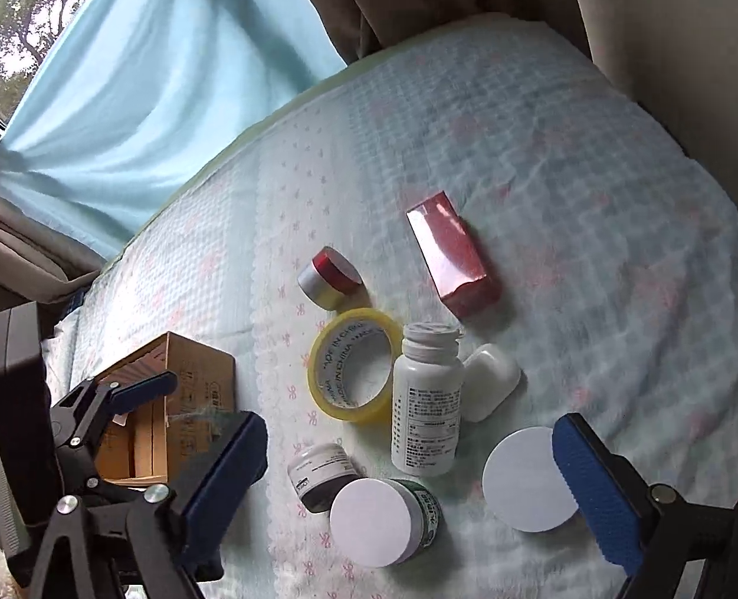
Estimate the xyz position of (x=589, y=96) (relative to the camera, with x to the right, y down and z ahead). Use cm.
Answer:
(22.7, -22.2, 28.9)

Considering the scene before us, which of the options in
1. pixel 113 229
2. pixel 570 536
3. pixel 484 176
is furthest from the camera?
pixel 113 229

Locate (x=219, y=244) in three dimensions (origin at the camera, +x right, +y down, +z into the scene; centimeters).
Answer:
(-23.5, -8.7, 52.9)

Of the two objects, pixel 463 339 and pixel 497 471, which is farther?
pixel 463 339

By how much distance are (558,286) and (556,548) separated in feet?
0.62

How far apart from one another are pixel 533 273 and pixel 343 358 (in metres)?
0.18

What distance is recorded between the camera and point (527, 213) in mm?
278

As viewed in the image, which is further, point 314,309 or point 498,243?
point 314,309

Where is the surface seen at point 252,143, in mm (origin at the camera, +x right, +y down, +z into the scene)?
(-224, -291, 612)

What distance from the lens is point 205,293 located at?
500mm

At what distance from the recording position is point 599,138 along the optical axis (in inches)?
10.49

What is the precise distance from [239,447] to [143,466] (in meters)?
0.53

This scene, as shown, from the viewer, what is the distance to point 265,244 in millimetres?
455

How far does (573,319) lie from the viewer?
227 mm

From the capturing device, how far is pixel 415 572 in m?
0.22

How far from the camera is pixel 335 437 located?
302 millimetres

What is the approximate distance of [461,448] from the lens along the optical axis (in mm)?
241

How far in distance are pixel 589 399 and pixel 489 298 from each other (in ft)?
0.35

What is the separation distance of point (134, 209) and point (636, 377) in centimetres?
131.7

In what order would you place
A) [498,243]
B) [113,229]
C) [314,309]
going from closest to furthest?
[498,243] < [314,309] < [113,229]

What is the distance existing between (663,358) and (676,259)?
0.08 m

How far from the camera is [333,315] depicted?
1.156 ft

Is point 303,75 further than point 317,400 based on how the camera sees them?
Yes
